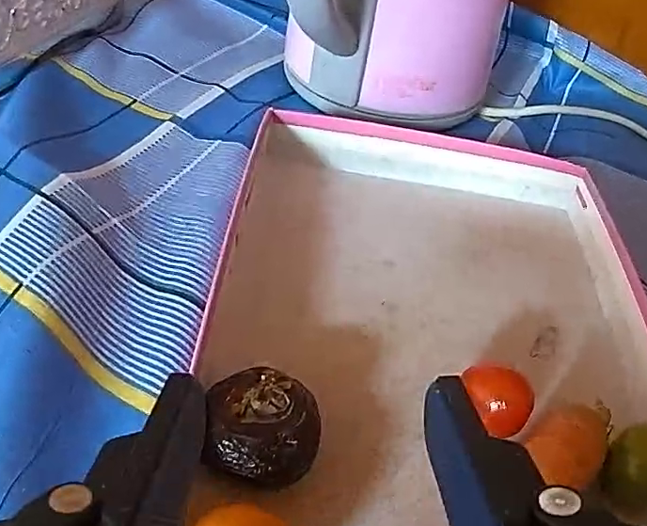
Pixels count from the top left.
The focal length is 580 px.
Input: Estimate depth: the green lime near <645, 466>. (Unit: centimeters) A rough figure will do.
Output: 18 centimeters
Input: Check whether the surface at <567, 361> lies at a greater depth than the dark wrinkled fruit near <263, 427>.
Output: yes
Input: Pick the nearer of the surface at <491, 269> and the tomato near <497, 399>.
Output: the tomato near <497, 399>
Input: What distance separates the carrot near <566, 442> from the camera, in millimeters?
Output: 180 millimeters
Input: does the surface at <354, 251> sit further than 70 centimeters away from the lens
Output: no
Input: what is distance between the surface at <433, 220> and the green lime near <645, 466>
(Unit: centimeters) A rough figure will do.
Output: 16 centimeters
